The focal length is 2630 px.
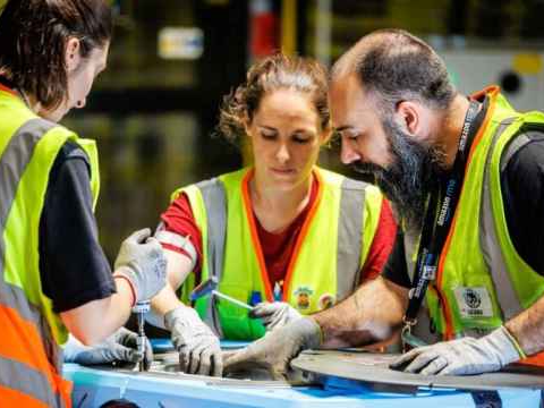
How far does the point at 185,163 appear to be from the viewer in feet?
38.9

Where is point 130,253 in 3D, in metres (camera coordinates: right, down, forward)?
(-0.27, 0.09, 5.03)

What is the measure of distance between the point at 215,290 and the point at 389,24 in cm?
570

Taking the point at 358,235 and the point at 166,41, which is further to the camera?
the point at 166,41

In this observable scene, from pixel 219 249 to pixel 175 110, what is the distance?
4.96 metres

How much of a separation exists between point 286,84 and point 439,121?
105 cm

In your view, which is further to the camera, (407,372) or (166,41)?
(166,41)

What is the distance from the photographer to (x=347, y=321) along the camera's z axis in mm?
5945

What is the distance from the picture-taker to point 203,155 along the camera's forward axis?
11761mm

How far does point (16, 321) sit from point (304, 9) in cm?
684

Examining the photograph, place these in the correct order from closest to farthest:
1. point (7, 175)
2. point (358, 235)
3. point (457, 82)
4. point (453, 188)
1. point (7, 175)
2. point (453, 188)
3. point (358, 235)
4. point (457, 82)

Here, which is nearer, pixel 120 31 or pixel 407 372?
pixel 407 372

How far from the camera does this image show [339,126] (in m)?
5.53

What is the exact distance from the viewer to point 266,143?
20.9ft

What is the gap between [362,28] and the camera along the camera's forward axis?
1160 centimetres

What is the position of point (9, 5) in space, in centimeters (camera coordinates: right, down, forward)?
(-48, -36, 481)

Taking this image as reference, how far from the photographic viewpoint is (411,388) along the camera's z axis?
481cm

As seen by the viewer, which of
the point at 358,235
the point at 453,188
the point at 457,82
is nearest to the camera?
the point at 453,188

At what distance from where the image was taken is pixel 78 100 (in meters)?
4.90

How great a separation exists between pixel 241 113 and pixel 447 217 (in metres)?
1.39

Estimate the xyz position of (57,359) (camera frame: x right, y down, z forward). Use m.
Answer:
(-0.39, 0.28, 4.76)

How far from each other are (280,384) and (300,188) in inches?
59.1

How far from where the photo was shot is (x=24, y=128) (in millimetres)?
4582
